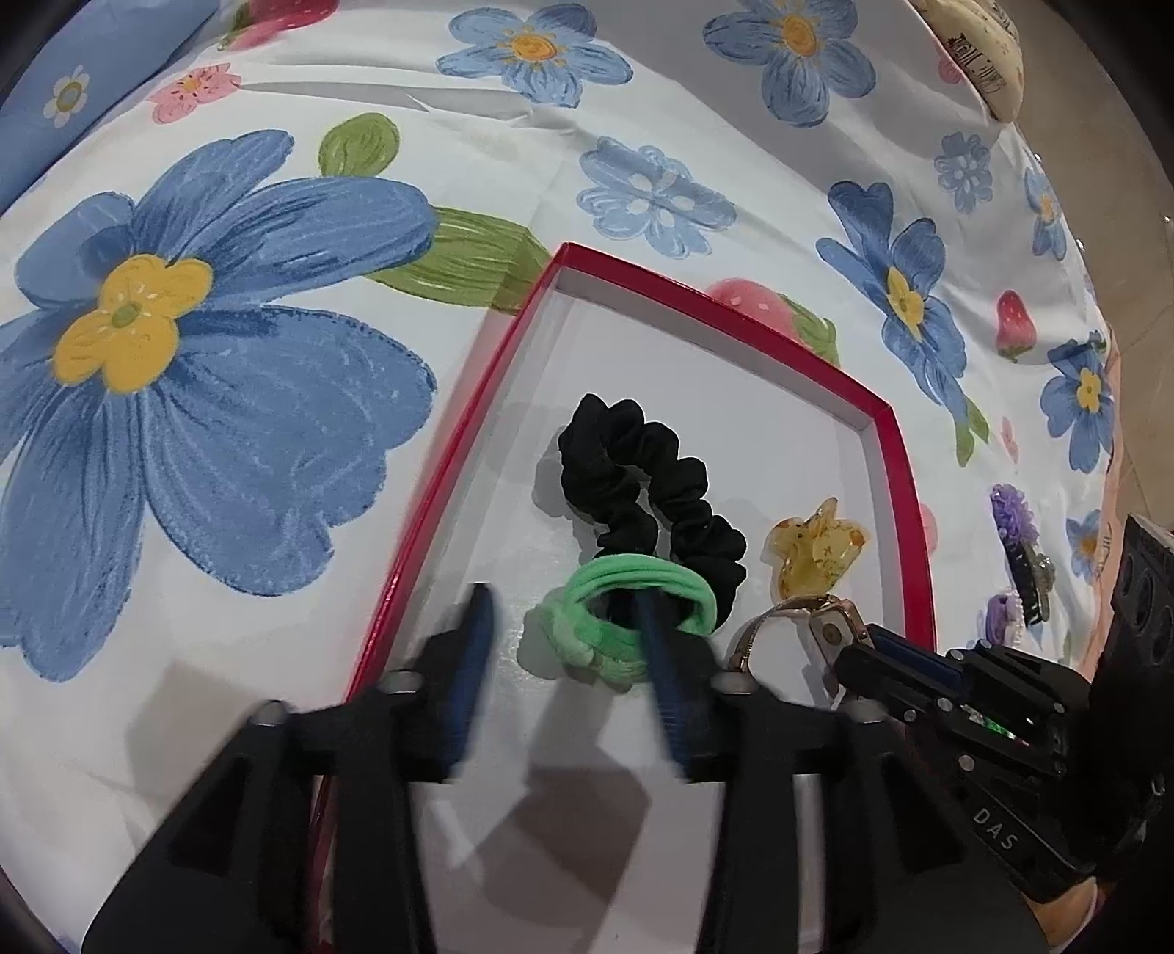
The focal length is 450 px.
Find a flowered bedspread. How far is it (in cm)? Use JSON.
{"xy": [250, 282], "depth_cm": 13.8}
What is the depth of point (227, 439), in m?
0.12
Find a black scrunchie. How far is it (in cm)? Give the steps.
Position in the image: (601, 442)
Edges: (561, 434), (744, 578)
Span in pixels = √((744 - 561)² + (578 - 434)²) = 233 px
Real span ≈ 8.0 cm
Depth = focal length × real span / span in pixels = 450 × 8.0 / 233 = 15.5 cm
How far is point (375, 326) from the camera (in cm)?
15.1
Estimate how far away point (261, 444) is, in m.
0.12
